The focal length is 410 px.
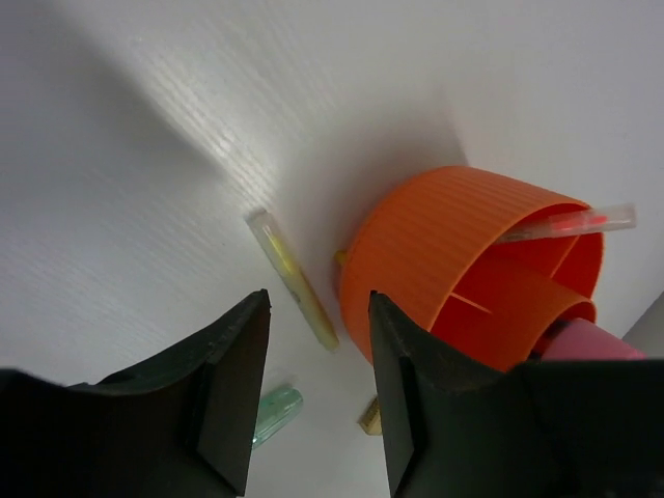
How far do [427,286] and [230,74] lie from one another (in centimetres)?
13.5

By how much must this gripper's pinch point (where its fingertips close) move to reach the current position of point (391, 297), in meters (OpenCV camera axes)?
(0.035, 0.006, 0.058)

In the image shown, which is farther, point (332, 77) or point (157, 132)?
point (332, 77)

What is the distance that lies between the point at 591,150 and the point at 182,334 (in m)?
0.39

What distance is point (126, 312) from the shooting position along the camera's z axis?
0.676 ft

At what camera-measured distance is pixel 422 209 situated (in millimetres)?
218

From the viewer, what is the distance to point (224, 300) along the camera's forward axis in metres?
0.23

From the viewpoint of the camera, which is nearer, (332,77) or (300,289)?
(332,77)

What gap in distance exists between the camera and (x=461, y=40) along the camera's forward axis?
9.83 inches

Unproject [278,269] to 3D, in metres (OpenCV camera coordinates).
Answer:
(-0.034, 0.012, 0.244)

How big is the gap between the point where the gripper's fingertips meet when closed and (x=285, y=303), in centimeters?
11.4

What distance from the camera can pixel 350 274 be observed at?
0.24m

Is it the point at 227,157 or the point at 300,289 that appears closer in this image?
the point at 227,157

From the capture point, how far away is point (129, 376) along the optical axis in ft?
0.24

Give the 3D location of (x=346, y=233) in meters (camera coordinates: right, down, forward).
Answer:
(0.007, -0.010, 0.262)

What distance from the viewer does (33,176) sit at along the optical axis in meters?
0.16

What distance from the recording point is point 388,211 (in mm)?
234

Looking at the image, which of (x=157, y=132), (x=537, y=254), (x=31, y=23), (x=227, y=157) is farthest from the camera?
(x=537, y=254)

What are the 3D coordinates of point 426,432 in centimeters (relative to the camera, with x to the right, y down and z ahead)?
(1.4, 2.8, 6.2)

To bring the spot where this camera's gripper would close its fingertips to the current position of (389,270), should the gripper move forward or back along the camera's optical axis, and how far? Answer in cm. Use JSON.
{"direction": "forward", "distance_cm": 6.3}

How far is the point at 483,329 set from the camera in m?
0.21

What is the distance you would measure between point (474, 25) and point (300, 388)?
0.887ft

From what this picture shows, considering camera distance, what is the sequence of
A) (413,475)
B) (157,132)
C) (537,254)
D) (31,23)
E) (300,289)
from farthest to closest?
(300,289), (537,254), (157,132), (31,23), (413,475)

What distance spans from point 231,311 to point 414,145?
186 millimetres

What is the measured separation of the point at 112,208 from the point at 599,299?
1.925 ft

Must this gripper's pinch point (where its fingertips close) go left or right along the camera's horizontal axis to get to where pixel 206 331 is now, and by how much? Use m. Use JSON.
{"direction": "left", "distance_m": 0.026}
